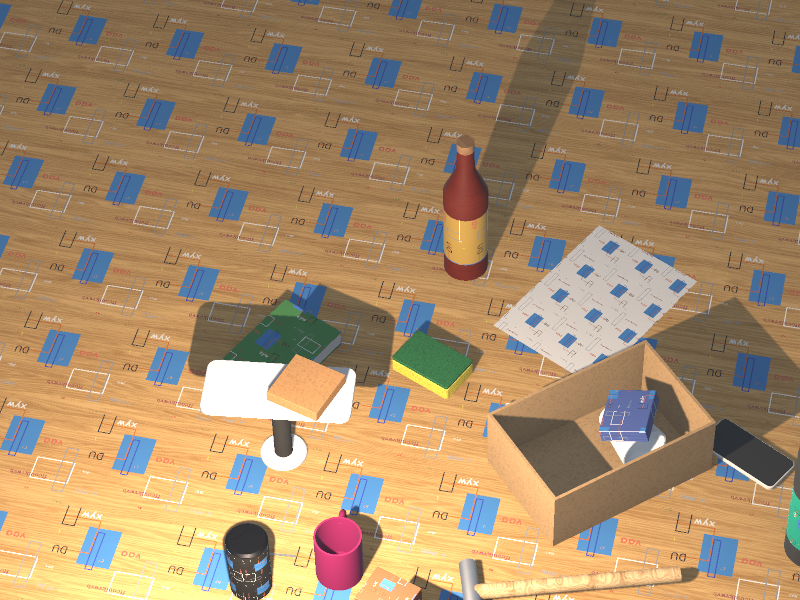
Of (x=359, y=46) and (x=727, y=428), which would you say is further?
(x=359, y=46)

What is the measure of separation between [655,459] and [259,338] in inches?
28.26

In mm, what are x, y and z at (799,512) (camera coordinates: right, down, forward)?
(610, 325, 3937)

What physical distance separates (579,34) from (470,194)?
0.675 metres

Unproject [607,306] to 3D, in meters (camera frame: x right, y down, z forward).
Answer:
(0.353, 0.011, 4.389)

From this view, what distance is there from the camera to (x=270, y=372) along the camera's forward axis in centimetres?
409.6

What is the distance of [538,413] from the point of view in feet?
13.627

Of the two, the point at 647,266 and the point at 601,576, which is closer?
the point at 601,576

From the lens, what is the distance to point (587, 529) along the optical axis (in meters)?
4.081

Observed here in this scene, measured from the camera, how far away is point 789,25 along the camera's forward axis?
4842 millimetres

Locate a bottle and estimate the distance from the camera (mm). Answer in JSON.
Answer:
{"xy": [465, 216], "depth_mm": 4313}

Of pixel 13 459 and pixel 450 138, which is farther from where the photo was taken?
pixel 450 138

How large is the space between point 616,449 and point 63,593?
906mm

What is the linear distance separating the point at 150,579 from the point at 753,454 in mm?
988

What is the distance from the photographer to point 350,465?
4176mm

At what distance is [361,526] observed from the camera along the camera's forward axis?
4.094m

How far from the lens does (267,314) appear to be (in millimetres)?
4394

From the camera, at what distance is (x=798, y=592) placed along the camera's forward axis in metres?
3.993

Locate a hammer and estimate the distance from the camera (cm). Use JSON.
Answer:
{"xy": [560, 583], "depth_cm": 398.5}
